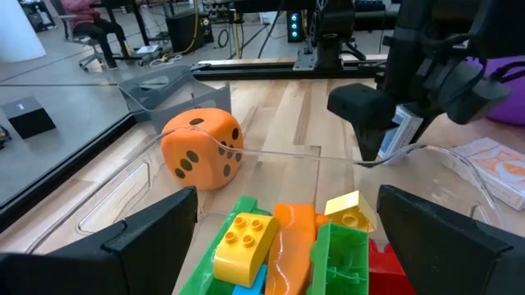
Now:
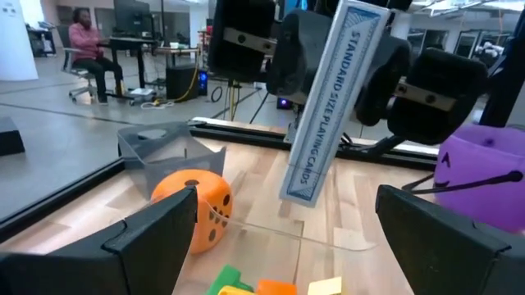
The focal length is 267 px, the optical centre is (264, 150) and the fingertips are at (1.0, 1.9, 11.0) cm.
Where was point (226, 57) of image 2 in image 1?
out of view
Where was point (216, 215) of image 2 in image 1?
[226, 149]
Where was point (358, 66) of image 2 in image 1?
out of view
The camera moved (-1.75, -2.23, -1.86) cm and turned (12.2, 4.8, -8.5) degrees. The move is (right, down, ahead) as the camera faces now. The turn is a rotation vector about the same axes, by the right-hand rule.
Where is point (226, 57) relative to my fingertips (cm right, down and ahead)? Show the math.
Same point in image 1: out of view, so can't triangulate
Depth ≈ 20.2 cm
Right of the camera = (x − centre x) × depth ÷ focal length = (226 − 264) × 20.2 ÷ 267 = -2.9 cm
Down from the camera = (y − centre y) × depth ÷ focal length = (57 − 150) × 20.2 ÷ 267 = -7.0 cm
Offset = (right, down, depth) − fingertips = (-2.9, -7.0, 20.2) − (1.0, 1.9, 11.0) = (-3.9, -8.9, 9.2) cm
If I closed now, would that point be between the fingertips? no
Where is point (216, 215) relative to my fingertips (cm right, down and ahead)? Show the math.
Same point in image 1: (226, 149)
Lens distortion: small
With the camera's turn undone = (226, 149) rotated by (-12.2, -4.8, 8.5) degrees = (198, 199)
Shift in x = 198 − 216 = -18 px
Pixels from centre = 198 − 264 = -66 px
Depth = (focal length × move right − pixels from centre × move ahead) ÷ shift = (267 × (-1.75) − (-66) × (-1.86)) ÷ (-18) = (-467.25 − 122.76) ÷ (-18) = -590.01 ÷ (-18) = 32.8 cm
Right of the camera = (x − centre x) × depth ÷ focal length = (216 − 264) × 32.8 ÷ 267 = -5.9 cm
Down from the camera = (y − centre y) × depth ÷ focal length = (215 − 150) × 32.8 ÷ 267 = 8.0 cm
Offset = (right, down, depth) − fingertips = (-5.9, 8.0, 32.8) − (1.0, 1.9, 11.0) = (-6.9, 6.1, 21.8) cm
If I closed now, would that point be between the fingertips? no
